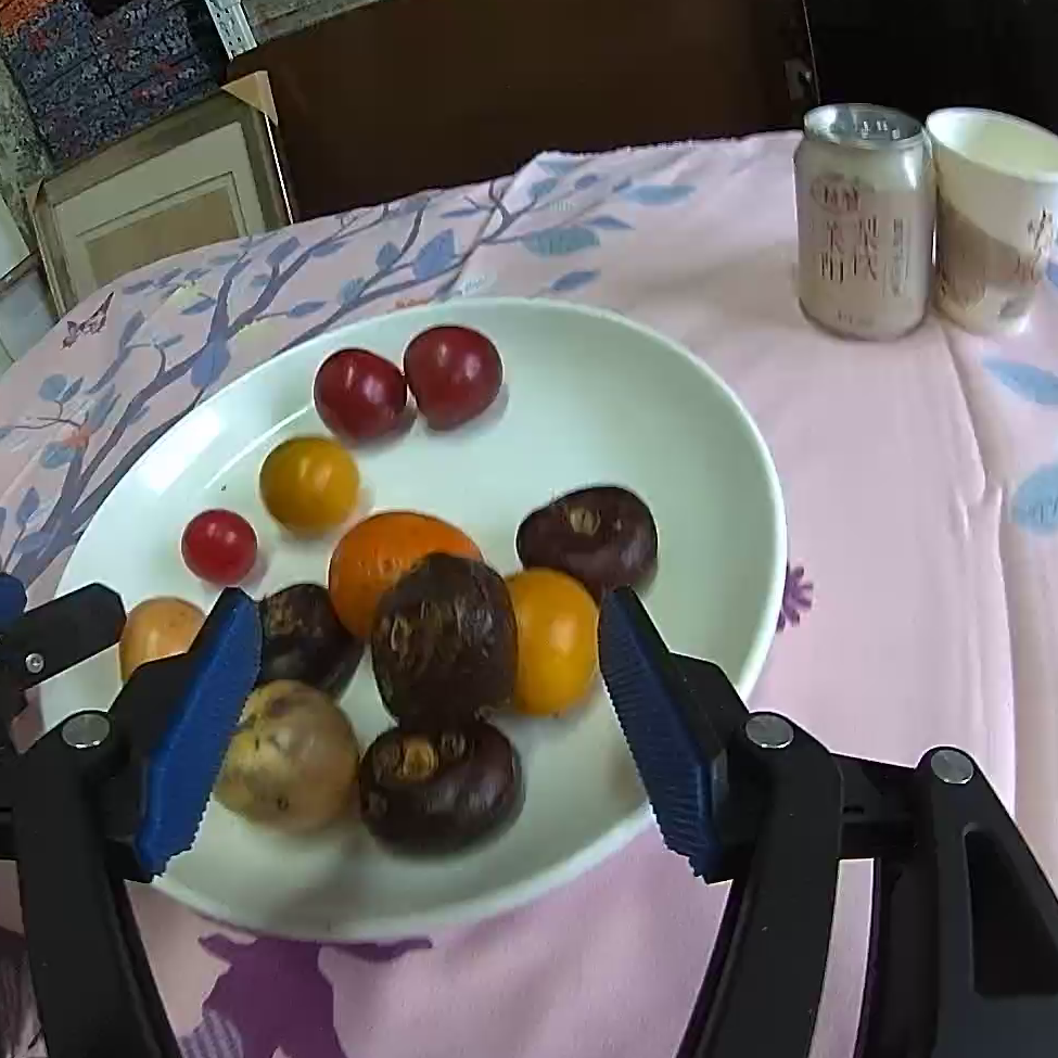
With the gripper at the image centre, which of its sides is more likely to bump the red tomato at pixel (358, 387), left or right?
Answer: Left.
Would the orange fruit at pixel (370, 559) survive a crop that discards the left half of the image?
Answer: No.
